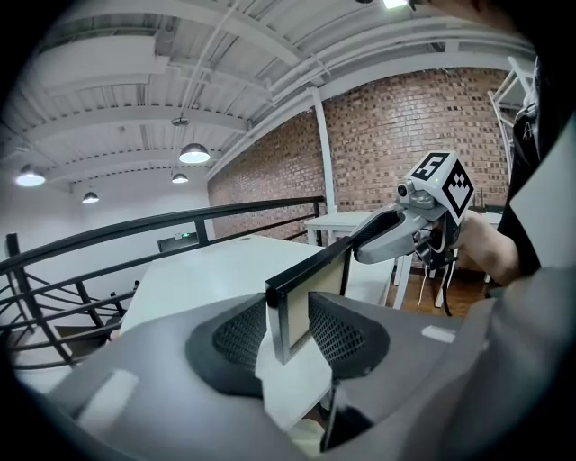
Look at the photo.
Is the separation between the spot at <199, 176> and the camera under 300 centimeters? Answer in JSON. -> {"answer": false}
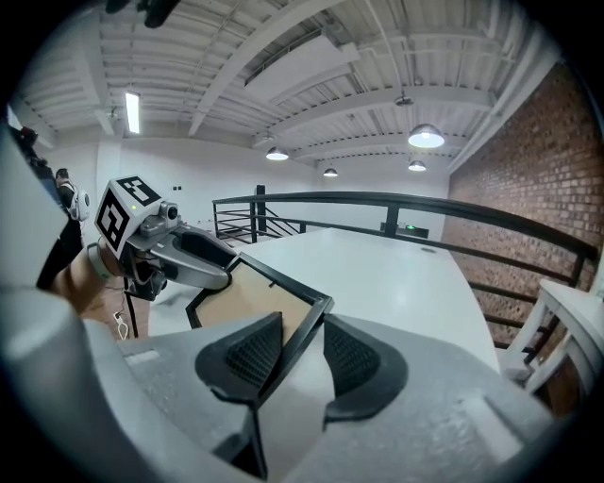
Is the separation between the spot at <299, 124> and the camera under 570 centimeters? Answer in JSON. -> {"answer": true}
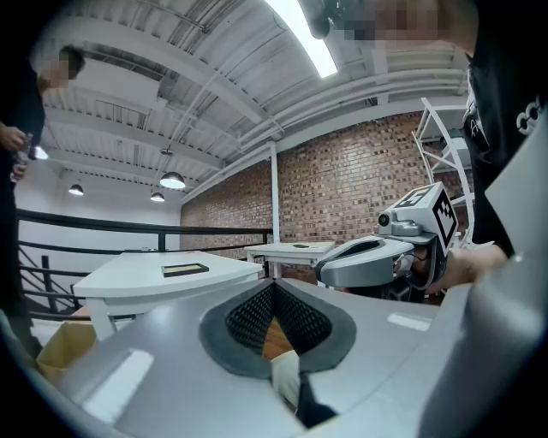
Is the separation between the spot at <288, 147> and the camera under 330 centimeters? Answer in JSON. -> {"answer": true}
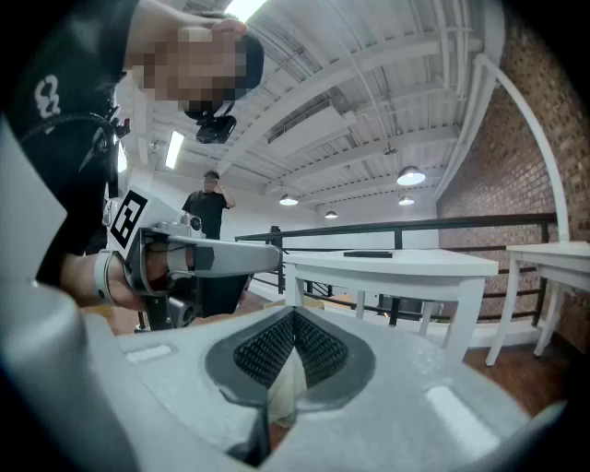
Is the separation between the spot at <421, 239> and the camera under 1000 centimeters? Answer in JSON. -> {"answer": true}
